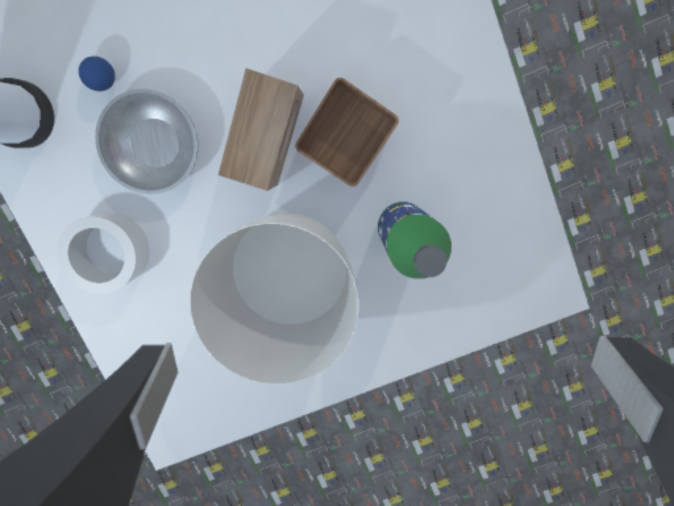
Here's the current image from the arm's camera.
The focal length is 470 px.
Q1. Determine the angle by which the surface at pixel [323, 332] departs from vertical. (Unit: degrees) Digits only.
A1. 5

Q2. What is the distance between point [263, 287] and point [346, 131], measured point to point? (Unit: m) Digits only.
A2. 0.250

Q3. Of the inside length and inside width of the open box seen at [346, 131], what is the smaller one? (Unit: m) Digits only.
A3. 0.087

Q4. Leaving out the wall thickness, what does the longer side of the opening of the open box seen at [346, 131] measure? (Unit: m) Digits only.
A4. 0.097

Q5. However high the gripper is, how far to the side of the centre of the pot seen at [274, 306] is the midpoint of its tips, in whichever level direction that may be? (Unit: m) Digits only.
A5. 0.148

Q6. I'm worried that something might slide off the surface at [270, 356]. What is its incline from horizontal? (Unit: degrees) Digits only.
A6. 87

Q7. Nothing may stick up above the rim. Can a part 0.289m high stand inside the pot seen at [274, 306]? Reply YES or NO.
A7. NO

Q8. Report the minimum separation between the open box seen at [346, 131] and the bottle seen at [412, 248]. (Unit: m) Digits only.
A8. 0.056

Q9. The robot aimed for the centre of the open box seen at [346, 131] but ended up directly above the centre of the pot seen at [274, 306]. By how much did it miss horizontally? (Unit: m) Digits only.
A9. 0.206

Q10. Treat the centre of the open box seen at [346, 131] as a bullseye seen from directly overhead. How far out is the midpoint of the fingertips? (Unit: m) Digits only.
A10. 0.068

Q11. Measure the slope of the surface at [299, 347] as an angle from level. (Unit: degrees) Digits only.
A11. 86

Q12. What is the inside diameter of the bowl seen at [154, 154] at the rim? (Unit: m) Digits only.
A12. 0.124

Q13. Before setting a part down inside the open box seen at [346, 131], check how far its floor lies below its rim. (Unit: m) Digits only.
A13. 0.057

